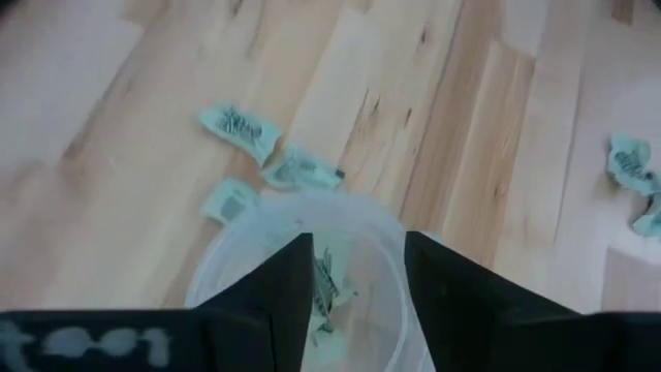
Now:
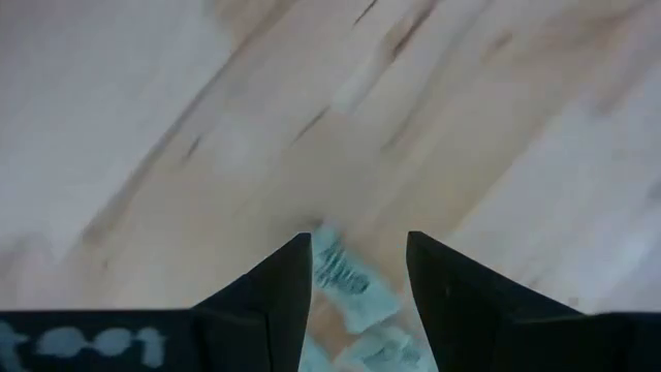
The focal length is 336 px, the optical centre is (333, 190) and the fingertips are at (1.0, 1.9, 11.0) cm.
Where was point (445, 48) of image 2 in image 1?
[261, 2]
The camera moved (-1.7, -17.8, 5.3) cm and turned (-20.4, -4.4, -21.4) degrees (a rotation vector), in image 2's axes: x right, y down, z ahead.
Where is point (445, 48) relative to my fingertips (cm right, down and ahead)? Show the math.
Same point in image 1: (261, 2)
Lens distortion: small
With the camera's turn undone = (261, 2) rotated by (20.4, 4.4, 21.4) degrees = (393, -216)
Shift in y = -216 − 48 = -264 px
Pixels from centre = -216 − 190 = -406 px
Depth = (focal length × move down − pixels from centre × move ahead) / shift = (336 × (-17.8) − (-406) × 5.3) / (-264) = (-5980.8 − (-2151.8)) / (-264) = -3829 / (-264) = 14.5 cm
Right of the camera = (x − centre x) × depth / focal length = (445 − 333) × 14.5 / 336 = 4.8 cm
Down from the camera = (y − centre y) × depth / focal length = (48 − 190) × 14.5 / 336 = -6.1 cm
From the fingertips = (right, down, depth) − fingertips = (4.8, -6.1, 14.5) − (1.0, 1.9, 11.0) = (3.8, -8.0, 3.5) cm
Between the fingers? no
